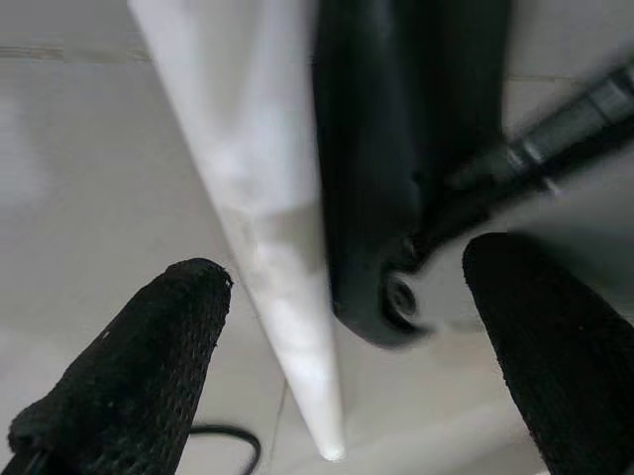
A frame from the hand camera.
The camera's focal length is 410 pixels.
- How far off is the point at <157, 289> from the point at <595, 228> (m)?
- 0.084 m.
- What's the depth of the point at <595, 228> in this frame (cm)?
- 7.6 cm.
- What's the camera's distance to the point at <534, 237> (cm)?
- 8.5 cm.
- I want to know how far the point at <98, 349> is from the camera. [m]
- 0.062 m.
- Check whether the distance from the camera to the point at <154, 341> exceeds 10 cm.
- No.
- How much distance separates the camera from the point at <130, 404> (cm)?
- 5.8 cm.
